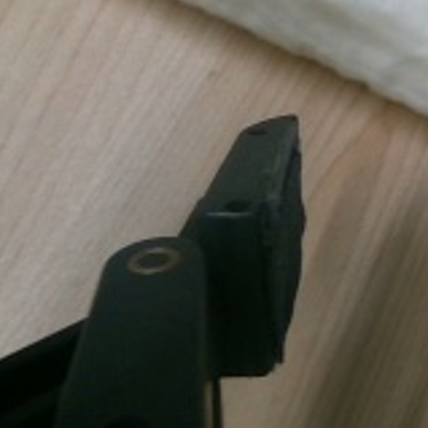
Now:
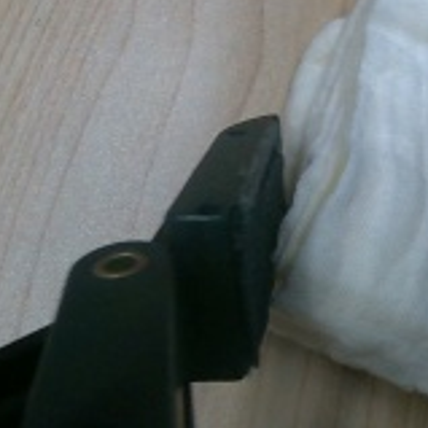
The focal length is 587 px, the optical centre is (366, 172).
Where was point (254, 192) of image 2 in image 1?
on the gripper
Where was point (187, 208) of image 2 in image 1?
on the gripper
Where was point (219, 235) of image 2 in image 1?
on the gripper
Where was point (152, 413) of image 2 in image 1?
on the gripper
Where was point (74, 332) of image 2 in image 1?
on the gripper
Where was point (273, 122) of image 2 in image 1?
on the gripper
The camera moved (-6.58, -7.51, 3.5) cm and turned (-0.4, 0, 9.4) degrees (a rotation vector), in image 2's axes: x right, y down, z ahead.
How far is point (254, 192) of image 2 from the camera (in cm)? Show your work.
Match in image 1: it moves with the camera, so can't triangulate
Depth by eye: about 7.8 cm
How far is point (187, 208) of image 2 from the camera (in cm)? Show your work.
Match in image 1: it moves with the camera, so can't triangulate
Depth by eye: about 7.3 cm
